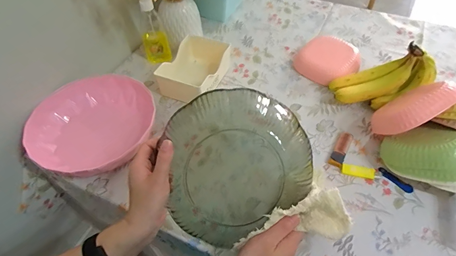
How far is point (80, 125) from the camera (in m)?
0.56
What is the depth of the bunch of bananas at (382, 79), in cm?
59.0
